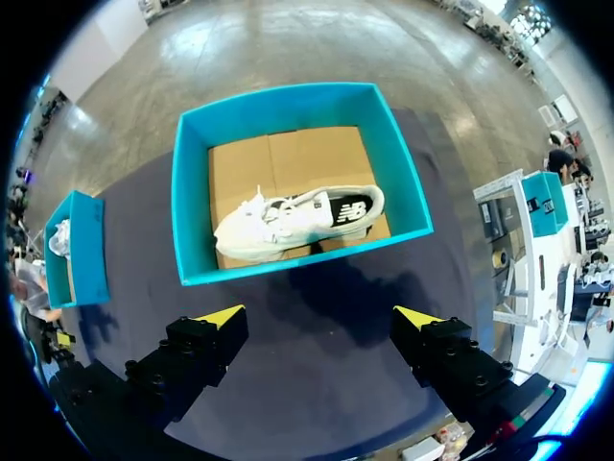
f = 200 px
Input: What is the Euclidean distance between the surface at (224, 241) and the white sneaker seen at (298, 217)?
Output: 0.133m.
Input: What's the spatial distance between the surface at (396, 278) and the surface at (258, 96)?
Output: 0.442m.
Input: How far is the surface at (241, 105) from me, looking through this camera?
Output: 0.287m.
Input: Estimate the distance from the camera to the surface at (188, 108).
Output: 1.207m.
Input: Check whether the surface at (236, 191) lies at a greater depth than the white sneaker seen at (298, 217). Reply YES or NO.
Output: YES.
